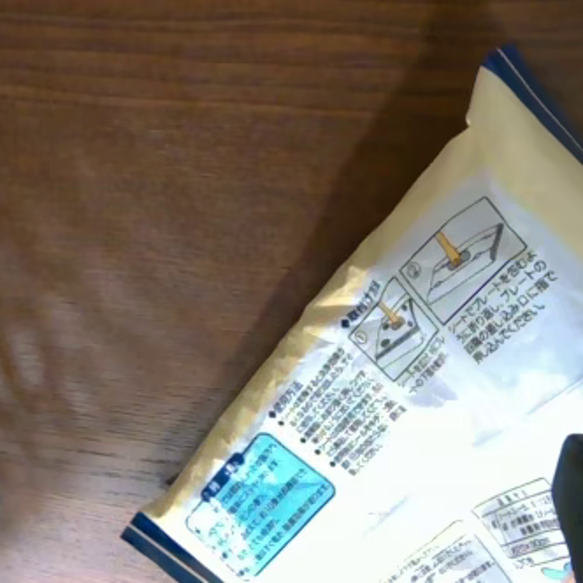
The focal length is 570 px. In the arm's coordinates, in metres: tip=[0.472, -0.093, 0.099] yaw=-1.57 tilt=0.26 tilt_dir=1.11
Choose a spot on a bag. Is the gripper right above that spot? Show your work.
Bag: pixel (506, 331)
Where the gripper would land: (340, 287)
Gap right in the picture ≈ 0.043 m
Gap up in the picture ≈ 0.005 m (measured parallel to the ground, though from here the point appears below the landing spot)
Picture right, in the arm's axes = (cos(yaw), sin(yaw)) = (cos(-1.57), sin(-1.57)) = (0.001, -1.000)
Picture up, in the arm's axes = (-sin(yaw), cos(yaw)) = (1.000, 0.001)
Move = gap right × picture right + gap up × picture up = 0.043 × (0.001, -1.000) + 0.005 × (1.000, 0.001) = (0.005, -0.043) m
New position = tip + move = (0.472, -0.093) + (0.005, -0.043) = (0.477, -0.136) m
Length of the move = √(0.005² + (-0.043)²) = 0.043 m
Lined up (within 0.02 m)? 0.043 ≥ 0.02, so no
